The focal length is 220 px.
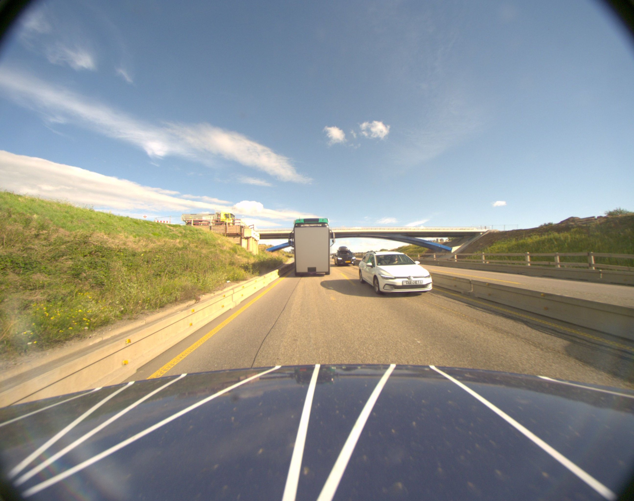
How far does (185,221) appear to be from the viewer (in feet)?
126

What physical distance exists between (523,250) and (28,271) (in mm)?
65164

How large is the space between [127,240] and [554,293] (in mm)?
24211

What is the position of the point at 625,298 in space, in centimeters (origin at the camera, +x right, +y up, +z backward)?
(915, -136, -664)

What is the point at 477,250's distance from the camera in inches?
2362

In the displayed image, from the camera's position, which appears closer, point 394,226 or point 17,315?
point 17,315

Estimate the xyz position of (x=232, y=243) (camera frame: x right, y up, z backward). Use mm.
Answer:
(-12587, 1367, -32466)

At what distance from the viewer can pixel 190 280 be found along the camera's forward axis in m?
9.29

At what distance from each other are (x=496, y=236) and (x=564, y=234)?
18.7 meters

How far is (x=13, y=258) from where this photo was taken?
23.5 feet

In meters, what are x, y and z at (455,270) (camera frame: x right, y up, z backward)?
(10.21, -1.32, -16.58)

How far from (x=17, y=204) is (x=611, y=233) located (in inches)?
2710

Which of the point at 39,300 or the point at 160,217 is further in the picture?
the point at 160,217

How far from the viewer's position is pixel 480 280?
10.7 meters

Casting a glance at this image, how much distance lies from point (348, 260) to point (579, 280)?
15.5 m

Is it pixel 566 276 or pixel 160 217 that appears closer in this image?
pixel 566 276

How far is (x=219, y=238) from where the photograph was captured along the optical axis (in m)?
31.2

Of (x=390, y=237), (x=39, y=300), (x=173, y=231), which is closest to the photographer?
(x=39, y=300)

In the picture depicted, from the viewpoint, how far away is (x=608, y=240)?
3316 cm

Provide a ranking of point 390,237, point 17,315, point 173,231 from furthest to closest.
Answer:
point 390,237
point 173,231
point 17,315

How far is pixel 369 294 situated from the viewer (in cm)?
864

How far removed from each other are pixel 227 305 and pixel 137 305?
6.88ft

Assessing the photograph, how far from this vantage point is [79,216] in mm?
16146
